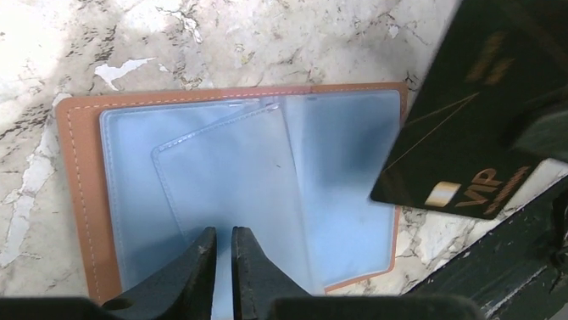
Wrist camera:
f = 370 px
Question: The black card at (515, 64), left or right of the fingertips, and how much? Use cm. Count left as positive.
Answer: -9

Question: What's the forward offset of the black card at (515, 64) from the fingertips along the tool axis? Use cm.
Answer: 2

